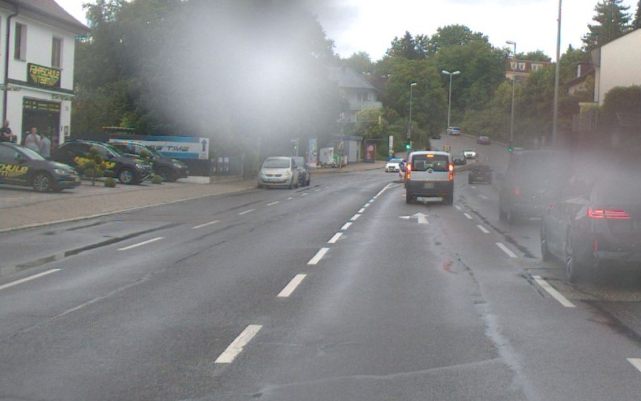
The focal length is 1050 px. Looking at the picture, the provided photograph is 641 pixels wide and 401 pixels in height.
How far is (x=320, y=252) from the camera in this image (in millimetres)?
17338

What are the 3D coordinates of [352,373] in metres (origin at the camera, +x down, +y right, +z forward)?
(1.21, 0.24, 7.78)

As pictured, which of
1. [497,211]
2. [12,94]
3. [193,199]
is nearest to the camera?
[497,211]

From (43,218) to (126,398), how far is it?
19057mm

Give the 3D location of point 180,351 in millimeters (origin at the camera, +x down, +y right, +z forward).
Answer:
(1136, -1099, 8553)

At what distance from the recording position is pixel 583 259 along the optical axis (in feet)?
40.9

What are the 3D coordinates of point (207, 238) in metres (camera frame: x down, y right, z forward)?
(0.68, -2.09, 20.15)

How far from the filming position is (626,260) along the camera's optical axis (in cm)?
1232

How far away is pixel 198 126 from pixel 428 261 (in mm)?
41066

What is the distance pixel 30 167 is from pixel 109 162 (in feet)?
32.8

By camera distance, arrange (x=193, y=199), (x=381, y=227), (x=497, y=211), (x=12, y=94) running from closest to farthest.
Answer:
(x=381, y=227)
(x=497, y=211)
(x=193, y=199)
(x=12, y=94)

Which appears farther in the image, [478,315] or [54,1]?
[54,1]

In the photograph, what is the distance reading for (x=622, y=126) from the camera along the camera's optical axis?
5243cm

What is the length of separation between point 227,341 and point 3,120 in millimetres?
35535

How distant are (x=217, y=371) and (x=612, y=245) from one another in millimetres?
6271

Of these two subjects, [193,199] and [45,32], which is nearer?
[193,199]

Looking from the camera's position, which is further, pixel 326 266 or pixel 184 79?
pixel 184 79

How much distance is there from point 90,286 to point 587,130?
5106 cm

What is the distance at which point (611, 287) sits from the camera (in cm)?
1262

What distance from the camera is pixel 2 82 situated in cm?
4232

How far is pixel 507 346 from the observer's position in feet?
28.2

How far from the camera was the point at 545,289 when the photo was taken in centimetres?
1254

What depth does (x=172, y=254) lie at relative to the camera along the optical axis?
17.0 metres
